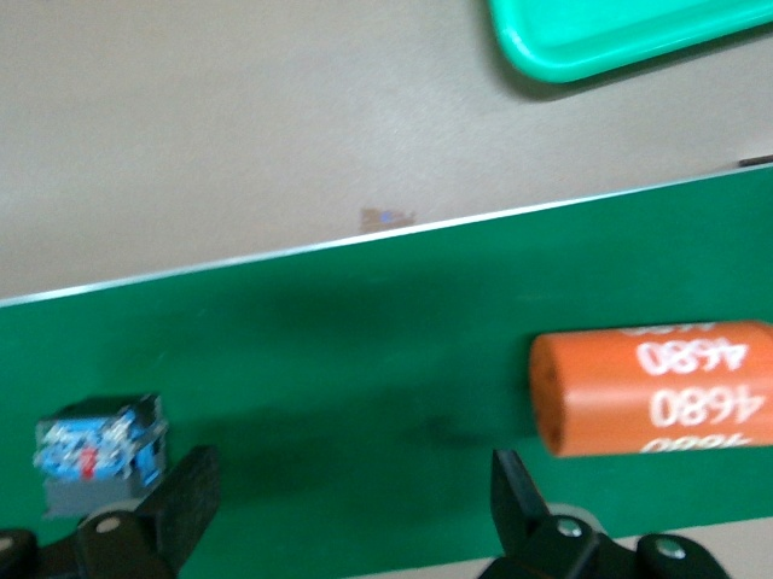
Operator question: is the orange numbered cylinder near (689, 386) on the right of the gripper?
Yes.
